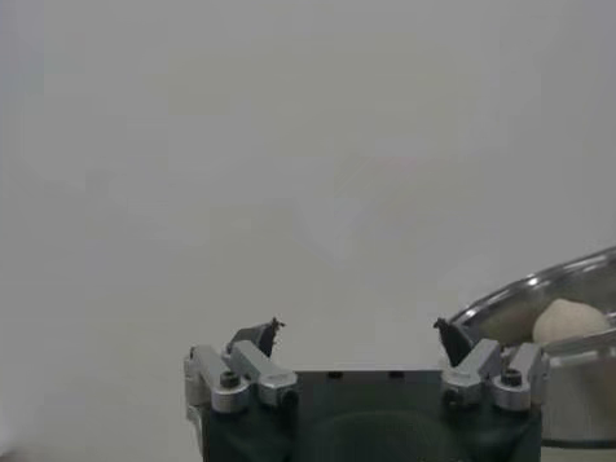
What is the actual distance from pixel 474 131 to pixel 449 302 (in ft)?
0.892

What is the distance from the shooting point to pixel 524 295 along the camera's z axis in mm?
493

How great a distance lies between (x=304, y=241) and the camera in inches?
26.47

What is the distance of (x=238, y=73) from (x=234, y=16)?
86mm

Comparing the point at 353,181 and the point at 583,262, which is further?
the point at 353,181

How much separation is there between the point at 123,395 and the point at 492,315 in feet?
1.843

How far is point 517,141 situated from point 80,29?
2.252 ft

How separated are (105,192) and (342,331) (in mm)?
425

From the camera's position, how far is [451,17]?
25.18 inches

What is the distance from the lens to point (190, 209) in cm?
67.3

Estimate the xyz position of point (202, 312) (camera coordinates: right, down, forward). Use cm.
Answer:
(-16.4, 12.7, 67.8)

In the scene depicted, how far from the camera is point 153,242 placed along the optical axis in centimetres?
67.5

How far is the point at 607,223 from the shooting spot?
64.9 cm

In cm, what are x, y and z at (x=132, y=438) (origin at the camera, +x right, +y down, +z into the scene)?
(-27.3, 32.4, 68.1)

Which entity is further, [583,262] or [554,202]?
[554,202]

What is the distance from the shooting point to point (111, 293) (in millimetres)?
677

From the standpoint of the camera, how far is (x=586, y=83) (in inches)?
24.93

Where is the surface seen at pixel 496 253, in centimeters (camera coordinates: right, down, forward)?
(30.1, 3.5, 66.1)

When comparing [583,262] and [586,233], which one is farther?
[586,233]

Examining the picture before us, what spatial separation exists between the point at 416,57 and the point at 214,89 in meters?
0.316

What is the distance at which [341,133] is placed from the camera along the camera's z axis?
2.177ft
